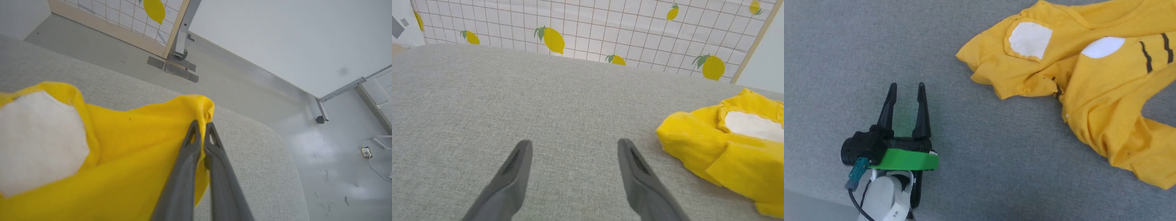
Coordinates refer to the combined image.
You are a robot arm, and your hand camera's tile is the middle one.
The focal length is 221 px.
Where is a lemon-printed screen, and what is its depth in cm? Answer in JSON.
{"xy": [595, 18], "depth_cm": 74.0}
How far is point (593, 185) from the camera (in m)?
0.153
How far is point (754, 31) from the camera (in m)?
0.667
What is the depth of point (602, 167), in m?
0.166
